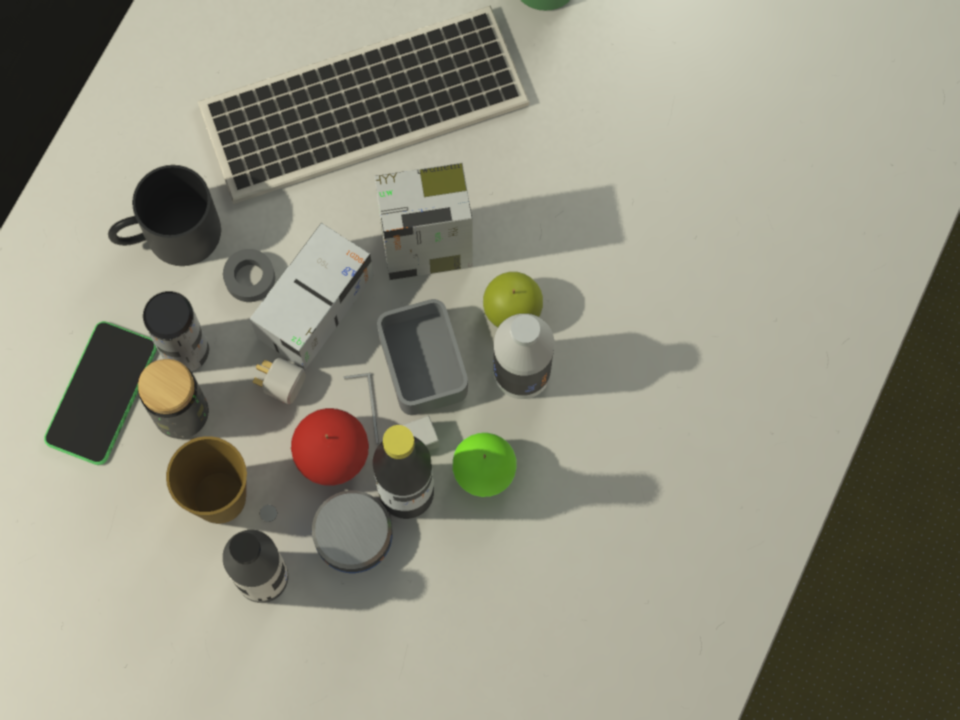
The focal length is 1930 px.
| the keyboard at 362,104 / the phone at 100,393 distance | 0.44 m |
| sensor-to-box at 312,296 distance | 2.08 m |
| dist the spot at 440,323 to the cup at 208,479 | 0.31 m |
| 3D dist the spot at 734,48 to the spot at 216,109 | 0.60 m |
| distance from camera to the spot at 182,212 | 2.18 m |
| the phone at 100,393 z-depth | 2.12 m |
| depth reading for the spot at 734,48 | 2.25 m |
